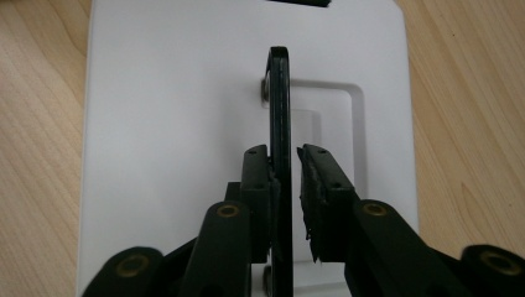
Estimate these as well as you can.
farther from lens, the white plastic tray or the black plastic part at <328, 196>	The white plastic tray.
